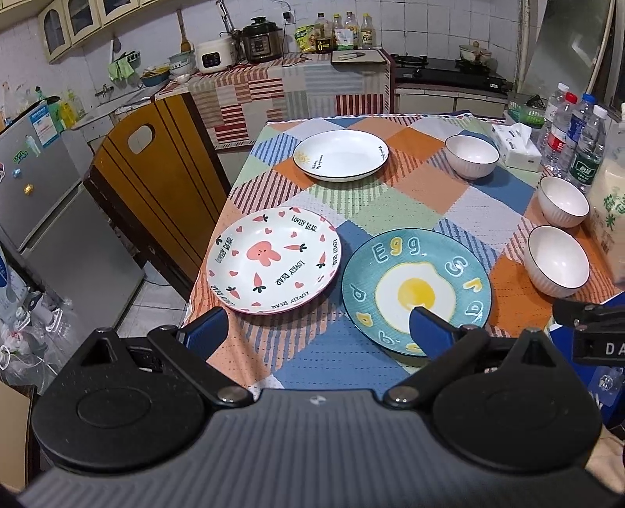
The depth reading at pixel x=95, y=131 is one hundred fifty-three centimetres.
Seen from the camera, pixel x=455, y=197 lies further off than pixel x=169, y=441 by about forty-seven centimetres.
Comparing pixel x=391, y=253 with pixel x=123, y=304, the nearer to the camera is pixel x=391, y=253.
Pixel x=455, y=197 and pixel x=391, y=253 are twenty centimetres apart.
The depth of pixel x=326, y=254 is forty-three centimetres.
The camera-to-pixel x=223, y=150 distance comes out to one hundred sixty-six centimetres.
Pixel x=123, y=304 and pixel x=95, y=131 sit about one hundred twenty-seven centimetres from each other.
